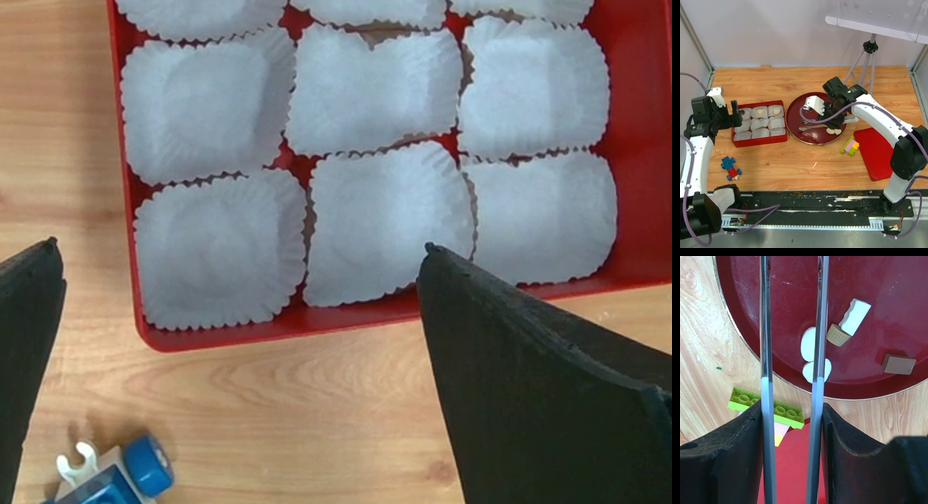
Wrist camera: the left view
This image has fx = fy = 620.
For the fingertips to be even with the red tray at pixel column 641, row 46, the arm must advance 15.7 cm.
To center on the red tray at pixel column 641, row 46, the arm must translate right.
